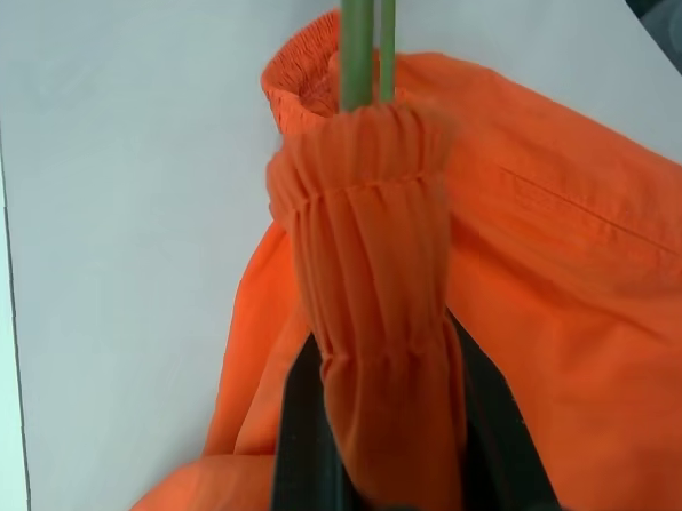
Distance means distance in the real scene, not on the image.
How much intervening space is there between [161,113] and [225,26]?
2.72 inches

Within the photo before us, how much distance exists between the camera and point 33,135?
0.978ft

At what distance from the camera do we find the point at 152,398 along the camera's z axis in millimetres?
225

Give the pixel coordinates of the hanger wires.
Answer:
(358,46)

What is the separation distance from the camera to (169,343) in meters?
0.231

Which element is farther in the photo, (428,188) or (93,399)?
(93,399)

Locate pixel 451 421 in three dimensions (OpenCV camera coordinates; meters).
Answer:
(0.015, 0.023, 0.062)

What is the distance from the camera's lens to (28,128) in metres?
0.301

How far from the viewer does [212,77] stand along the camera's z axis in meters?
0.275

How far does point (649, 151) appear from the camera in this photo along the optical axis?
0.663ft

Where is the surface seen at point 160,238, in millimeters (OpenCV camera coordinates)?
(-101, -10, 250)

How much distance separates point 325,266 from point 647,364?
16.2 centimetres

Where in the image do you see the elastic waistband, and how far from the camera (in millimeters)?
[367,274], 59 millimeters

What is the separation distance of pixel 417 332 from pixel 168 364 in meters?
0.200

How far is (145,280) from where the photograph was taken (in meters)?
0.245

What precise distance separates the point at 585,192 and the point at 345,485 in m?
0.167

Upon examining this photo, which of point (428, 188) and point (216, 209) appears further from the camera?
point (216, 209)

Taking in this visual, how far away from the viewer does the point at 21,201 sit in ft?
0.930

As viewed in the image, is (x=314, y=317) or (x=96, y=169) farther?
(x=96, y=169)
